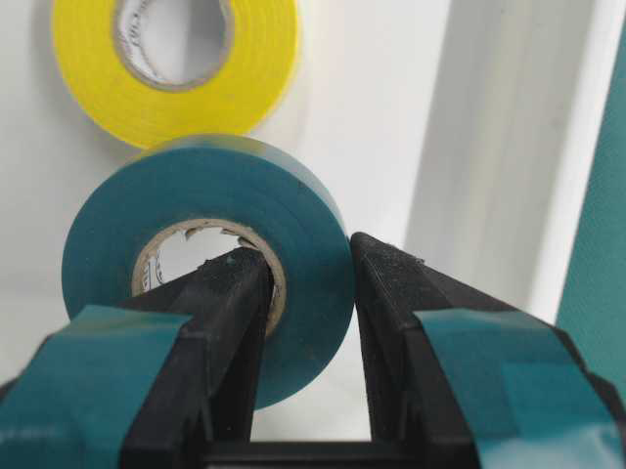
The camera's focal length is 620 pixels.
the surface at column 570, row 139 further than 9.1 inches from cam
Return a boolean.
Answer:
false
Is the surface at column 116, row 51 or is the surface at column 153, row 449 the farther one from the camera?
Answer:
surface at column 116, row 51
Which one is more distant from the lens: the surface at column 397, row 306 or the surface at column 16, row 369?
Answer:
surface at column 16, row 369
